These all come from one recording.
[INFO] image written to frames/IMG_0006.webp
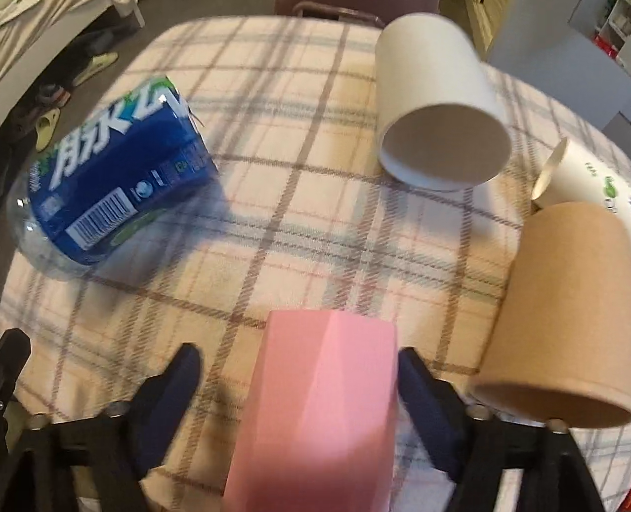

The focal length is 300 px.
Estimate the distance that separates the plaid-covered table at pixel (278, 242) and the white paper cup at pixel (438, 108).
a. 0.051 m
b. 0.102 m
b.
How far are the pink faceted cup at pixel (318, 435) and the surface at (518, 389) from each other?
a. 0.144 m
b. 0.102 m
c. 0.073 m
c.
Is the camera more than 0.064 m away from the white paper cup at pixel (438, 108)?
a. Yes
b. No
a.
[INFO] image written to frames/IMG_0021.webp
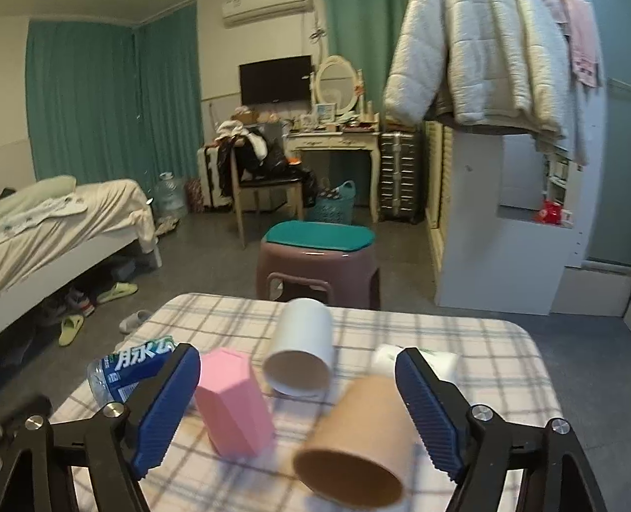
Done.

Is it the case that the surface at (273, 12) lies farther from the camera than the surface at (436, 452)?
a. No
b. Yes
b.
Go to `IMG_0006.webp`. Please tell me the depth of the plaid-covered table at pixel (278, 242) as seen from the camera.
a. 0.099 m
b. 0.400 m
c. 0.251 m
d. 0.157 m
d.
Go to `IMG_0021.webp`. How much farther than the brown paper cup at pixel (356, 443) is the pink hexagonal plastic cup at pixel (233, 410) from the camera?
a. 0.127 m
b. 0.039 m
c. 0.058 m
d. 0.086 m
b.
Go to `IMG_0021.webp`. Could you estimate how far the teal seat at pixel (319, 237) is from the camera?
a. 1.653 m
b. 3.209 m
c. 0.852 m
c.
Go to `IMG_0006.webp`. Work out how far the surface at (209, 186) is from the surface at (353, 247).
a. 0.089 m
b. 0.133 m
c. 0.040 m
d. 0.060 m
a.
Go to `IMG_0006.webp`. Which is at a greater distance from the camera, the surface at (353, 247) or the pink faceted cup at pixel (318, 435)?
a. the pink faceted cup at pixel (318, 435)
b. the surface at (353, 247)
b.
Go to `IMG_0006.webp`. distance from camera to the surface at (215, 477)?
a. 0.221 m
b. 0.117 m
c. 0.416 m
b.
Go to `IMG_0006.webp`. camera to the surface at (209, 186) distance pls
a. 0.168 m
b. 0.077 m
a.
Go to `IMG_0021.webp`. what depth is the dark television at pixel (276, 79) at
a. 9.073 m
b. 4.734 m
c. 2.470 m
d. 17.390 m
c.
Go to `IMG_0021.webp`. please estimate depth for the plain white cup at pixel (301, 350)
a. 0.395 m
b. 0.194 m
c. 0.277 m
c.
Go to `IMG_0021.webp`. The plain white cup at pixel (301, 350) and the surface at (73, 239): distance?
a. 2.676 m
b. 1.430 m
b.
